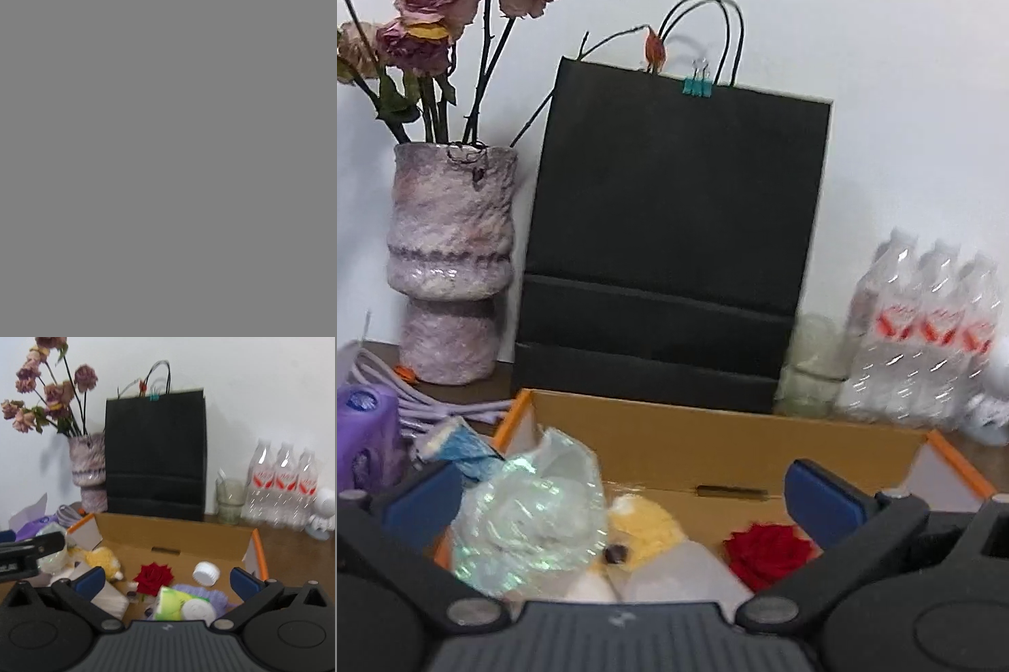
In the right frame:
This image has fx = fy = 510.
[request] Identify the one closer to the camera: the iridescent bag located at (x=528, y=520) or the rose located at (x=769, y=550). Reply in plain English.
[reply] Of the two, the iridescent bag located at (x=528, y=520) and the rose located at (x=769, y=550), the one nearest the camera is the iridescent bag.
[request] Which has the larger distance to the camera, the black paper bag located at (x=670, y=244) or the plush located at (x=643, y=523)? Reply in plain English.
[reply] Of the black paper bag located at (x=670, y=244) and the plush located at (x=643, y=523), the more distant from the viewpoint is the black paper bag.
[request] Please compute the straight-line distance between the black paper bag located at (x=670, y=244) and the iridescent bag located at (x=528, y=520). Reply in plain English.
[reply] The straight-line distance between the black paper bag located at (x=670, y=244) and the iridescent bag located at (x=528, y=520) is 31.1 centimeters.
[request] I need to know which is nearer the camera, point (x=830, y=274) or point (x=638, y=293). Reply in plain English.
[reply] For point (x=830, y=274) versus point (x=638, y=293), closer to the camera is point (x=638, y=293).
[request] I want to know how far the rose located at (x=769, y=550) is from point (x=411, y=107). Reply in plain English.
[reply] The distance separating the rose located at (x=769, y=550) and point (x=411, y=107) is roughly 46.9 centimeters.
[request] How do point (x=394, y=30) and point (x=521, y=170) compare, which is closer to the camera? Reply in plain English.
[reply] Between point (x=521, y=170) and point (x=394, y=30), the nearer to the camera turns out to be point (x=394, y=30).
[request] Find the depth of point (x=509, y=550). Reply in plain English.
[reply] The distance from the camera to point (x=509, y=550) is 17.8 centimeters.
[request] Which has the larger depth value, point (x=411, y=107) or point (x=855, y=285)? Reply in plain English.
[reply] Ranking point (x=411, y=107) and point (x=855, y=285) by depth, the farther comes out as point (x=855, y=285).
